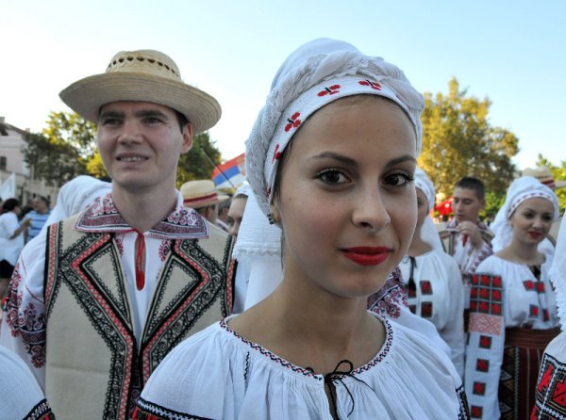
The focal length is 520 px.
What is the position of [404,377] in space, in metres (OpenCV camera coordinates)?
(0.32, 0.44, 1.38)

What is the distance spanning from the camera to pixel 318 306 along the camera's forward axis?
1.32 meters

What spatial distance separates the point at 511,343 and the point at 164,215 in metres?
2.95

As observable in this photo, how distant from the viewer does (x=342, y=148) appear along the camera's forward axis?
1.20 meters

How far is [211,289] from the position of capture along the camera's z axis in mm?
2225

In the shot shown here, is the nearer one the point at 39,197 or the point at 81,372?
the point at 81,372

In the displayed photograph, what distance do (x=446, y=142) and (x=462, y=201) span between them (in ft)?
71.2

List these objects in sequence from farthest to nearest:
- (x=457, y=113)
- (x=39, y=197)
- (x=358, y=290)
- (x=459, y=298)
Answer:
(x=457, y=113)
(x=39, y=197)
(x=459, y=298)
(x=358, y=290)

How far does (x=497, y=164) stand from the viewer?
2720 centimetres

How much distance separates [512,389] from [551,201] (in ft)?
5.19

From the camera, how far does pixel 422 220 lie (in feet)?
12.0

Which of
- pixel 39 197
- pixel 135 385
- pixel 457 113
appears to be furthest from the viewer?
pixel 457 113

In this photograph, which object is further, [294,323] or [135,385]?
[135,385]

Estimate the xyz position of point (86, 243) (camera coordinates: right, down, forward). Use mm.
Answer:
(-847, 144, 2250)

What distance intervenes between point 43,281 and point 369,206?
1.60m

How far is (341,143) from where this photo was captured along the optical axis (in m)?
1.20

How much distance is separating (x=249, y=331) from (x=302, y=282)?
0.59 feet

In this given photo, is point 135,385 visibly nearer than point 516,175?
Yes

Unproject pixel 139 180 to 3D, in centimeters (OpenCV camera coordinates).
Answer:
(-62, -13, 223)

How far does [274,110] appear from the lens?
1361 mm

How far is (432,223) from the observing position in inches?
160

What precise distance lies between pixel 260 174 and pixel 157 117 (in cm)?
109

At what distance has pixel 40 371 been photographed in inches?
88.7
